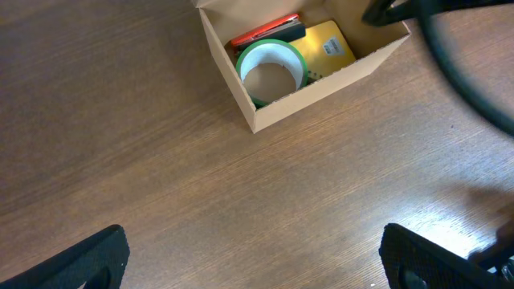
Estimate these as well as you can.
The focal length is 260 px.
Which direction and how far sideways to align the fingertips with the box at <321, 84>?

It comes to 2.7 inches right.

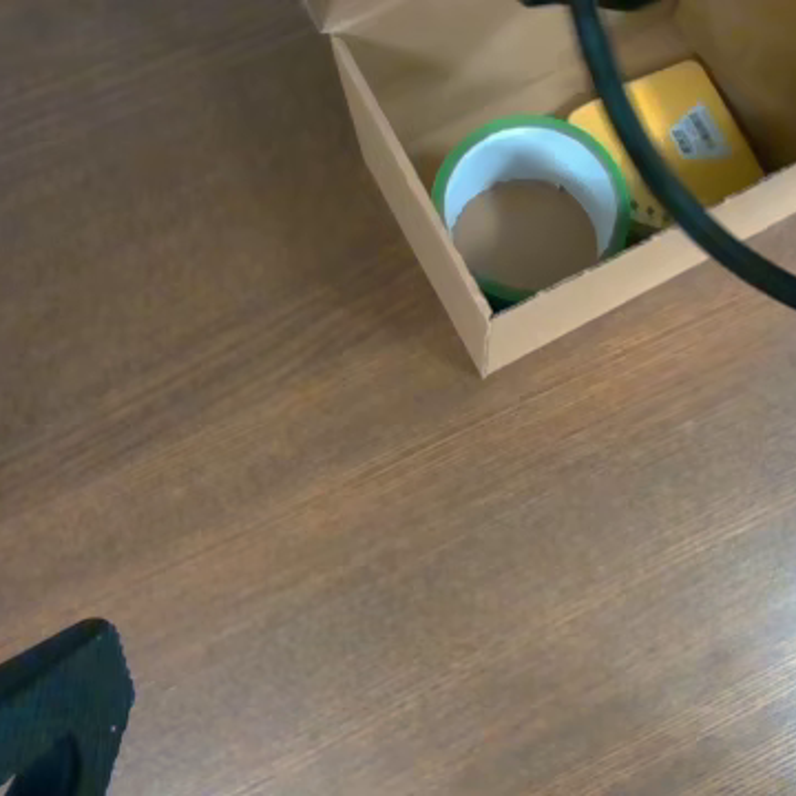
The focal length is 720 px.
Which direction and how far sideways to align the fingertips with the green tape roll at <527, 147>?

It comes to 0.8 inches right.

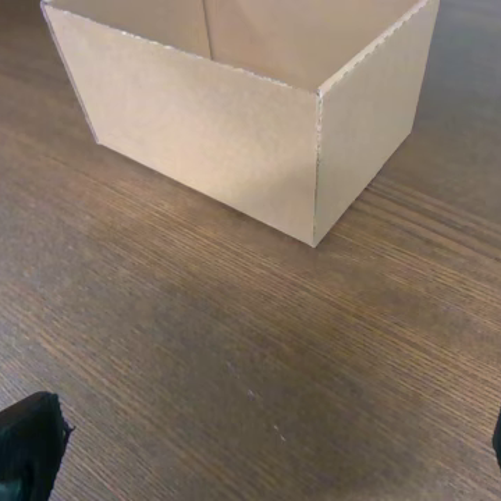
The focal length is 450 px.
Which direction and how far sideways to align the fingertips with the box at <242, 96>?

It comes to 0.8 inches left.

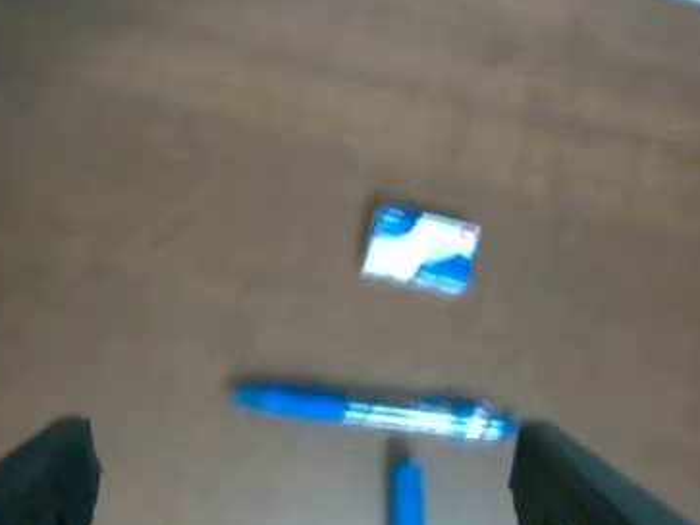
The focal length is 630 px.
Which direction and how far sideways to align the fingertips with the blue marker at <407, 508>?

It comes to 1.8 inches right.

